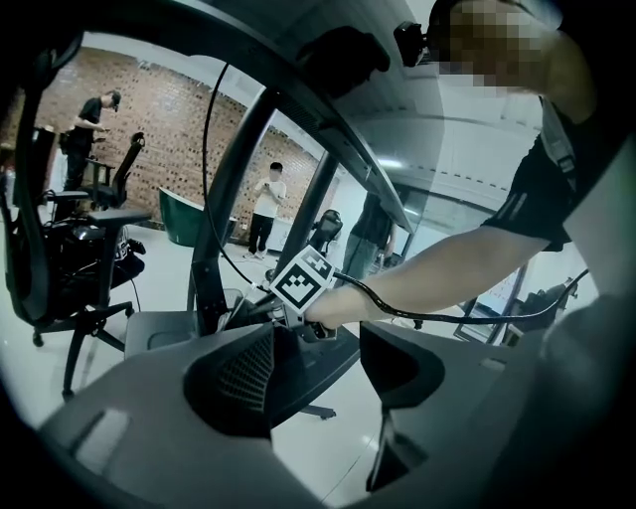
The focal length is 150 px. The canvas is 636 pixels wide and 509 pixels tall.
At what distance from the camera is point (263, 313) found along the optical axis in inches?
9.59

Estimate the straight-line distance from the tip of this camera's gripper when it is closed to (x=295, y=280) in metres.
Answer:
0.110

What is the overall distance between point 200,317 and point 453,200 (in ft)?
13.745

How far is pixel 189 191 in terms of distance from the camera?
1894 mm

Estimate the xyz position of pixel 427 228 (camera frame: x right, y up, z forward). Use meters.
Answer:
(2.456, 0.524, 2.945)

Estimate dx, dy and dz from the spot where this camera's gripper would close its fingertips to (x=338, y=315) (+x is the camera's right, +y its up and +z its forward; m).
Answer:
(0.022, -0.048, 0.114)

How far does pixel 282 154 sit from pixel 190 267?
9.021ft

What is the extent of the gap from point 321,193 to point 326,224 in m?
1.771

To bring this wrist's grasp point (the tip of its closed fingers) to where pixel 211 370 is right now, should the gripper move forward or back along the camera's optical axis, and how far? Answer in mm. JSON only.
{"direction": "back", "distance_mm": 73}

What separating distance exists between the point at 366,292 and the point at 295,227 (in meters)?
0.243

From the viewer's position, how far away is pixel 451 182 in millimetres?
2337

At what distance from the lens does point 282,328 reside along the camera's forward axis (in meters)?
0.315

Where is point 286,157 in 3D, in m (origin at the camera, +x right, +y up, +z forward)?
(-0.699, 2.031, 2.906)

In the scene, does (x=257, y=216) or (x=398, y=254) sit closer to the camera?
(x=257, y=216)

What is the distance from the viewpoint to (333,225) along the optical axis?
2.175m

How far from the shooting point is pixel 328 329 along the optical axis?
24.4cm

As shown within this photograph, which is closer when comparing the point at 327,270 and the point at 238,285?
the point at 327,270

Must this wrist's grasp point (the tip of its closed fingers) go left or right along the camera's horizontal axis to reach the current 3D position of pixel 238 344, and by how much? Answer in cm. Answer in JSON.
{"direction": "left", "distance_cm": 4.4}

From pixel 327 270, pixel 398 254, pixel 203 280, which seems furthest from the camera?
pixel 398 254

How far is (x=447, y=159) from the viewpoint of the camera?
6.380 ft

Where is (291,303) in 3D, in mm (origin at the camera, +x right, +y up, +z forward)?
(-41, -78, 214)

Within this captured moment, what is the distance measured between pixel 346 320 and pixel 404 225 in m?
0.524

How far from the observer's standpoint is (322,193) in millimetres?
367

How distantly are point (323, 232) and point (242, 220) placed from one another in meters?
1.741

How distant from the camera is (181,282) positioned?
107.8 cm

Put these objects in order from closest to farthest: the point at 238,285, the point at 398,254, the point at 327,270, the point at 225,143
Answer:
the point at 327,270, the point at 238,285, the point at 225,143, the point at 398,254

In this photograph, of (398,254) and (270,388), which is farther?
(398,254)
